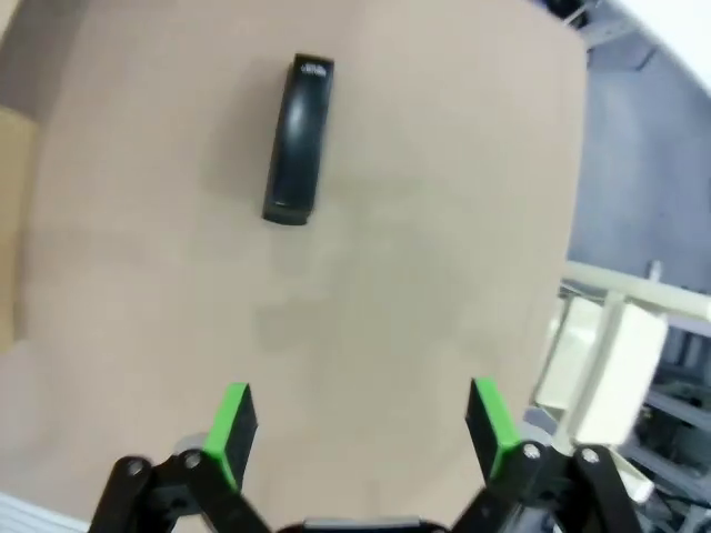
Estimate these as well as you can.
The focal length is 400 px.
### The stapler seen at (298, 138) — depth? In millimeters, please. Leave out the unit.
235

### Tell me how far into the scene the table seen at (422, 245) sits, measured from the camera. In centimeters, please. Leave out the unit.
31.6

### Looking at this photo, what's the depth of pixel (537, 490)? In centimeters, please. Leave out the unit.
8.4

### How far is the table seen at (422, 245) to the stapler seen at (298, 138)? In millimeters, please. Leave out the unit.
134

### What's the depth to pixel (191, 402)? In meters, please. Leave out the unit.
0.290

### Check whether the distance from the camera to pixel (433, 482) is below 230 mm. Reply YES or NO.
NO

